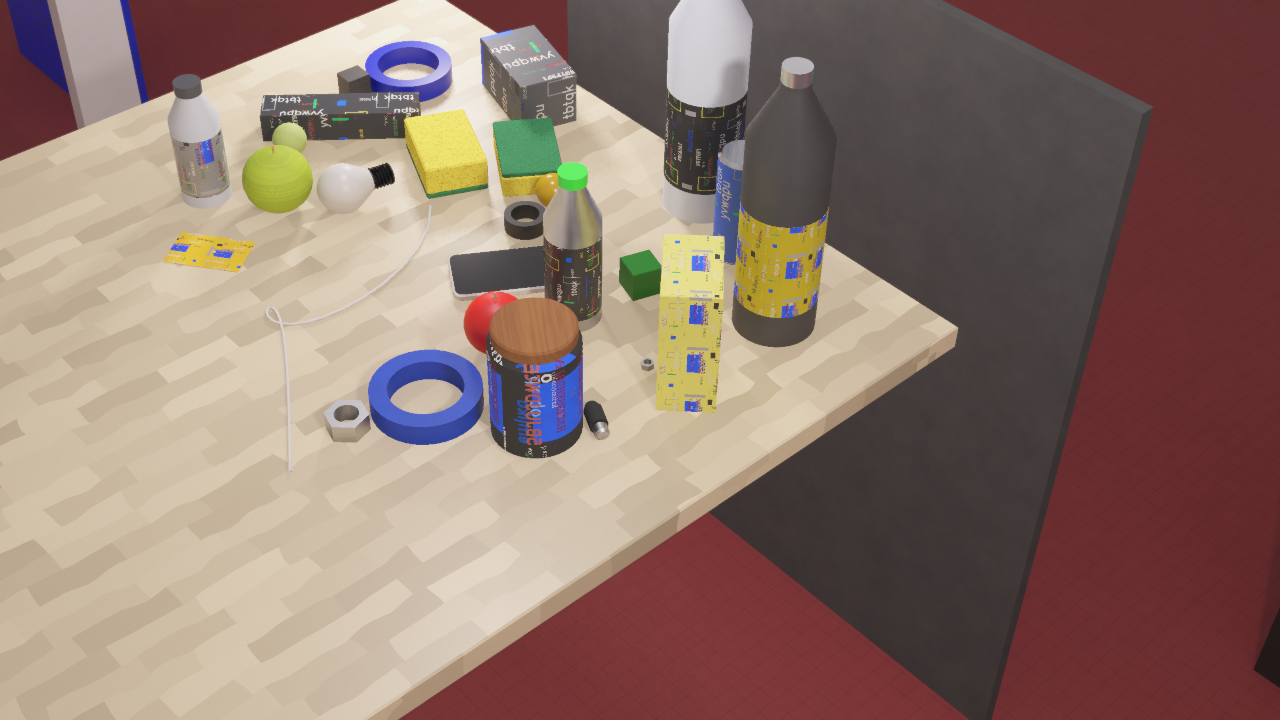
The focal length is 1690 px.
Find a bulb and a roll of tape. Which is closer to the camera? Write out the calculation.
Bulb: at (351, 185), depth ~ 186.6 cm
Roll of tape: at (410, 56), depth ~ 213.3 cm
Depths: 186.6 < 213.3
Closer to the camera: bulb
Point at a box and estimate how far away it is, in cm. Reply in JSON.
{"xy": [528, 76], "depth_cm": 200.0}
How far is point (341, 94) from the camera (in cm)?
201.8
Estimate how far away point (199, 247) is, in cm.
185.1
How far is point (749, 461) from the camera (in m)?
1.624
